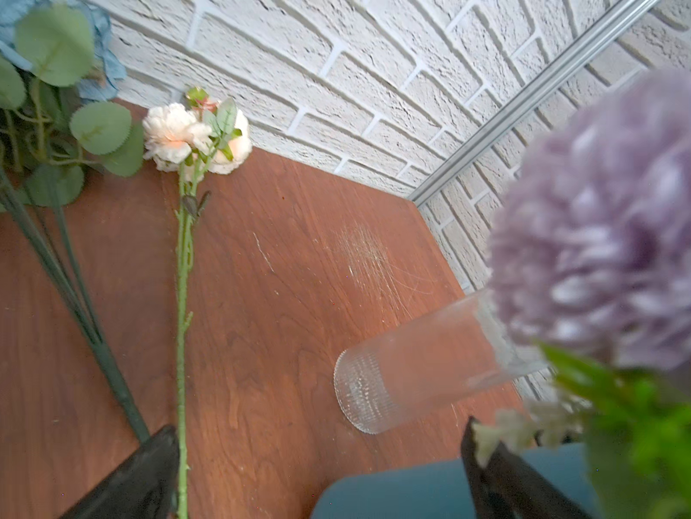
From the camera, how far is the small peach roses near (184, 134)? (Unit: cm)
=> Somewhere near 28 cm.
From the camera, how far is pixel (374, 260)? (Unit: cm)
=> Somewhere near 49 cm.
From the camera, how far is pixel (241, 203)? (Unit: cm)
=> Somewhere near 36 cm.
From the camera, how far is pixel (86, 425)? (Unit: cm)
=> Somewhere near 16 cm.
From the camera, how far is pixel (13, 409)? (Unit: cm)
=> Somewhere near 15 cm.
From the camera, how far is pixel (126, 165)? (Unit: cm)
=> Somewhere near 24 cm.
